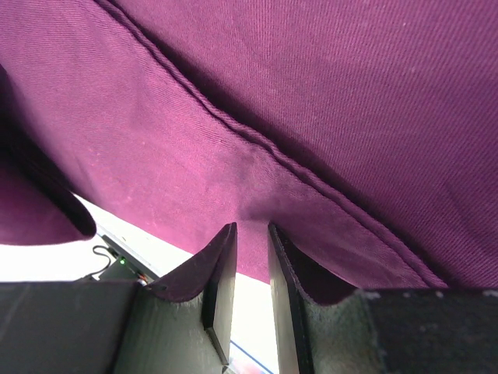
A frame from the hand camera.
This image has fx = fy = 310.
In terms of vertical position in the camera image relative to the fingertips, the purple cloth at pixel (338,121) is further up.
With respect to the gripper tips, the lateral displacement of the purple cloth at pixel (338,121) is 0.9 inches to the right.
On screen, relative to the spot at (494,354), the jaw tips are higher.
